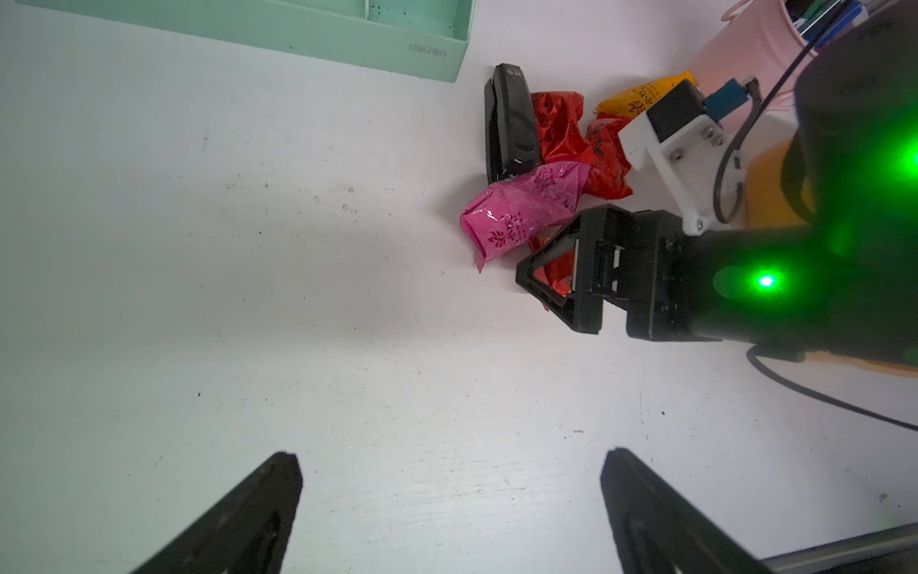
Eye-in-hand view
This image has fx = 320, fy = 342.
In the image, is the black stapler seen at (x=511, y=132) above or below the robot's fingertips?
above
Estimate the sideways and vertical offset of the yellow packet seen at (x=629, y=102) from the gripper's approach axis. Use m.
0.170 m right, 0.094 m up
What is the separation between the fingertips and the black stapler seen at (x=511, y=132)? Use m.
approx. 0.239 m
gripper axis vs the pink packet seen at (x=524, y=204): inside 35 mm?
nope
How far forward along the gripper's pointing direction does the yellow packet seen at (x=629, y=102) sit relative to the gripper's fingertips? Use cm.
approx. 29.0 cm
